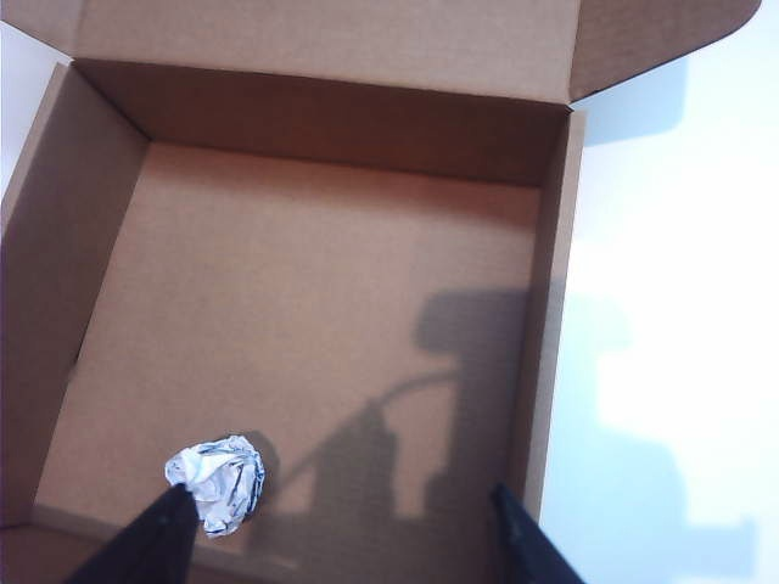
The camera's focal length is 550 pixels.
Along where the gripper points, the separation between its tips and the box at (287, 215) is 0.172 meters.
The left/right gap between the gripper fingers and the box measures 0.045 meters left.
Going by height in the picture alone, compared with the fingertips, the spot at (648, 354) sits higher.
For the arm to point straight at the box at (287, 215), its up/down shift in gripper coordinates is 0.022 meters down.
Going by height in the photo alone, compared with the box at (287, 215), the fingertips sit lower.
